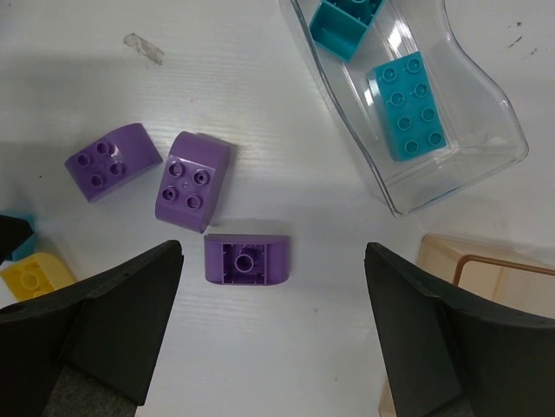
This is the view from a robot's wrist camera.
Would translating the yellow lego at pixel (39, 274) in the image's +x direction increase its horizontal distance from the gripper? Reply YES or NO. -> NO.
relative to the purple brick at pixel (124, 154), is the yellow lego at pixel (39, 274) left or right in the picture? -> left
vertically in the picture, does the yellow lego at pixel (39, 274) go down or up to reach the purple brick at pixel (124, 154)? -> up
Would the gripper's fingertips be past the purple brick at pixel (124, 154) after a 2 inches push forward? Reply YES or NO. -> NO.
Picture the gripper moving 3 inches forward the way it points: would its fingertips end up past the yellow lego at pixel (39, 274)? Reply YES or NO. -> YES.
